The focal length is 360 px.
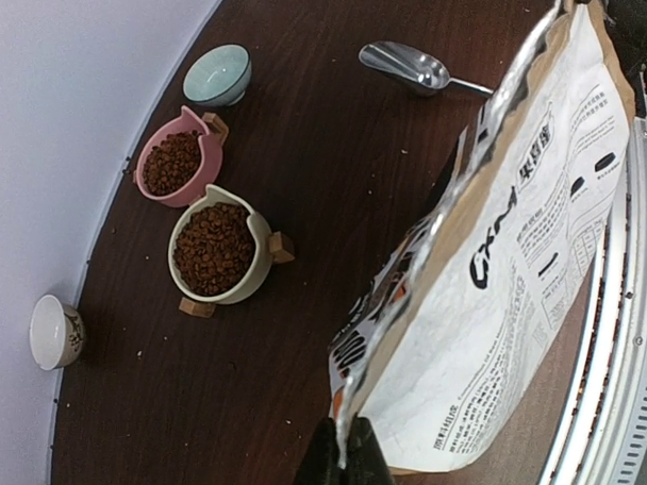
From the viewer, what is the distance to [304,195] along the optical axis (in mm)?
439

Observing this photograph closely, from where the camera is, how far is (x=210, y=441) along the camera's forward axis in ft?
1.263

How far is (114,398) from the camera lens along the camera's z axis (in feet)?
1.445

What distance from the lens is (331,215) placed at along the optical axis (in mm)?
422

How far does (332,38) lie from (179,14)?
0.340m

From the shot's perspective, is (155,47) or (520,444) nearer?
(520,444)

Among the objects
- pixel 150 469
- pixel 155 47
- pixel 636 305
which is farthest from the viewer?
pixel 155 47

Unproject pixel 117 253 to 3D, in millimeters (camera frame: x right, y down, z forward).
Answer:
(-328, 16, 507)

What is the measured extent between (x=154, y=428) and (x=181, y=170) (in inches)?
13.86

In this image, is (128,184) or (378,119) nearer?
(378,119)

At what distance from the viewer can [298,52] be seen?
0.516m

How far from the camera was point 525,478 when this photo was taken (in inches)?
11.07

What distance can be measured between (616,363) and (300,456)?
0.370 meters

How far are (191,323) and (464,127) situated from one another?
1.401 feet

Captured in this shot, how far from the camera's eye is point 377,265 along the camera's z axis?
1.282 feet

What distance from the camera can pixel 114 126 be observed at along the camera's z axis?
1.760 feet

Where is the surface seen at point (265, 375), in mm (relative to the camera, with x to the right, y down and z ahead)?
(-68, 153, 390)

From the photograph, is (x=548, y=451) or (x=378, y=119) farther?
(x=378, y=119)

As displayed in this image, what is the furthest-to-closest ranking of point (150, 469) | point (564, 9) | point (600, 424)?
point (150, 469), point (600, 424), point (564, 9)

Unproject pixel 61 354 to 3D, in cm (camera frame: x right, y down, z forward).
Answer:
(-38.7, 16.1, 41.3)

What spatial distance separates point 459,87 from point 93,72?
22.31 inches

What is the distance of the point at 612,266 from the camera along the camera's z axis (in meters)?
0.313

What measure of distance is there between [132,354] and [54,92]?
41.6cm
